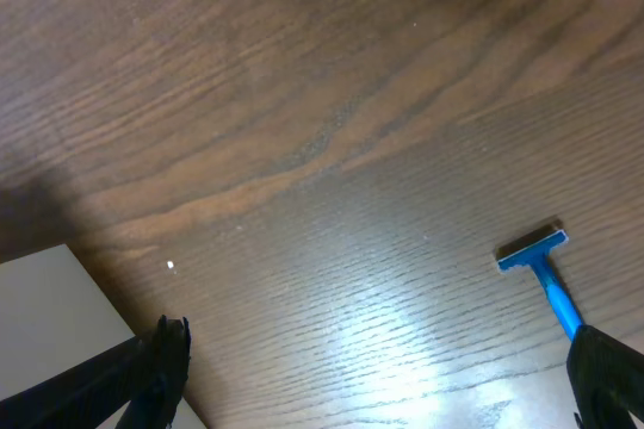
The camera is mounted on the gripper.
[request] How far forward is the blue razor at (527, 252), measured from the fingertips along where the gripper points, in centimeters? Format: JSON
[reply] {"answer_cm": 13}
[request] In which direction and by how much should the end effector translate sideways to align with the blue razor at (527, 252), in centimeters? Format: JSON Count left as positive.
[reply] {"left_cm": -9}
